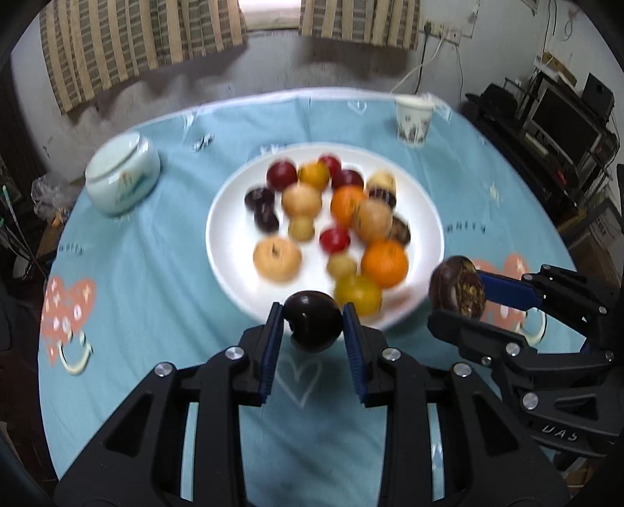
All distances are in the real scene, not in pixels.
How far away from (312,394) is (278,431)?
0.046 meters

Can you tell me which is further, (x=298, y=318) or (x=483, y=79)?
(x=483, y=79)

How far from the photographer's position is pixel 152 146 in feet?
0.967

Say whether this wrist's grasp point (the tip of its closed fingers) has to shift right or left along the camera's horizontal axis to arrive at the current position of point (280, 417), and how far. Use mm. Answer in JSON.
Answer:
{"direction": "left", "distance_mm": 26}

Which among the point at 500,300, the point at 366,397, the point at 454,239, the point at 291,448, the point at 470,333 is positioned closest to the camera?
the point at 366,397

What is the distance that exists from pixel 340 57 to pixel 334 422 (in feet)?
3.632

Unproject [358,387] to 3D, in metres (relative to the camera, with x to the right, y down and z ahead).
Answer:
(0.017, 0.050, 0.074)

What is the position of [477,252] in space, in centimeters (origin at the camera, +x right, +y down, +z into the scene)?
(21.5, 0.7, 25.7)

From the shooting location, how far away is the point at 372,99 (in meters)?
0.458

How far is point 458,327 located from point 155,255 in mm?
294

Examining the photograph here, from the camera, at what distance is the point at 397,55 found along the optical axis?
746mm

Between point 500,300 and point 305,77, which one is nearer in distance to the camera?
point 500,300

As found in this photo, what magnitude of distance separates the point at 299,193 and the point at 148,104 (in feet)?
3.249

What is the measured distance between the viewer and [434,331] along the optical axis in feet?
0.348

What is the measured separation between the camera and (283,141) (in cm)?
36.4

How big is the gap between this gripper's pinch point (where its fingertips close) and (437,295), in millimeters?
69

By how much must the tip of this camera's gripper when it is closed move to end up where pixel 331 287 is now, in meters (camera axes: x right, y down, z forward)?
(0.019, 0.003, 0.098)

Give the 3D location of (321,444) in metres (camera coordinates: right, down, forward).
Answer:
(0.008, 0.167, 0.153)

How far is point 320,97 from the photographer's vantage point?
45.2cm

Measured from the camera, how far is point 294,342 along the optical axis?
0.116 metres

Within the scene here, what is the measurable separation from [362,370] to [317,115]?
1.462 feet

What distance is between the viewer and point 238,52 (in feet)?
2.167

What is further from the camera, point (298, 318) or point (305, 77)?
point (305, 77)

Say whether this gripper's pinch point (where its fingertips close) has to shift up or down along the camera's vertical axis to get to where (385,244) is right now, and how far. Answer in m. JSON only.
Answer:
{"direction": "up", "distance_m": 0.038}

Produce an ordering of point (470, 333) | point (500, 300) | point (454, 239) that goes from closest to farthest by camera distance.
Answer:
point (470, 333) → point (500, 300) → point (454, 239)

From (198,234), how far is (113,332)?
0.523ft

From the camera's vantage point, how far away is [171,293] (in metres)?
0.217
